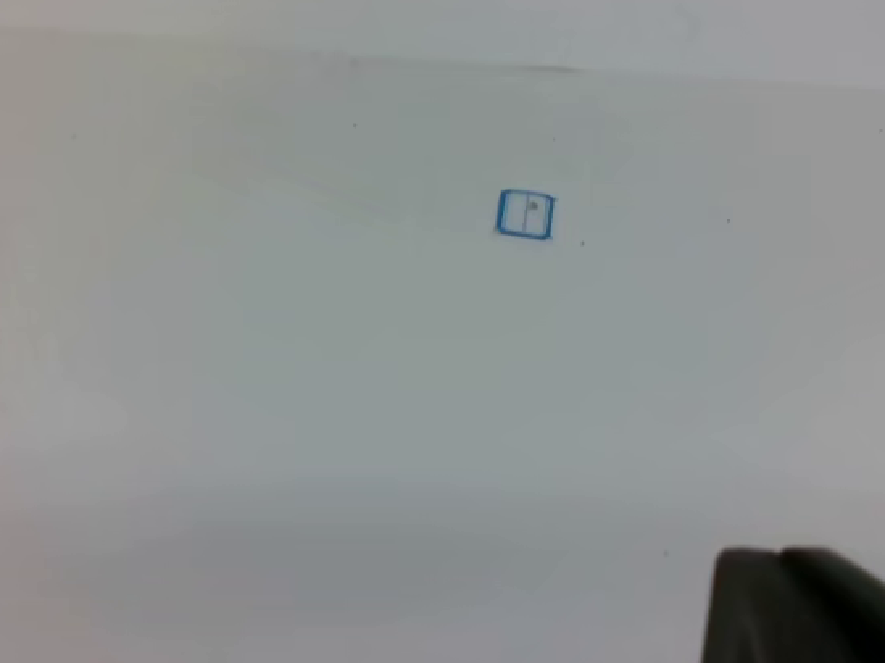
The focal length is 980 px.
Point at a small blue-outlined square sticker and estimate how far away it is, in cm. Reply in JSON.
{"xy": [524, 210], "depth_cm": 48.7}
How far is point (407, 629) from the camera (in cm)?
30.0
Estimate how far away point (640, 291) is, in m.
0.450
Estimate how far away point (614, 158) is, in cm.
53.6
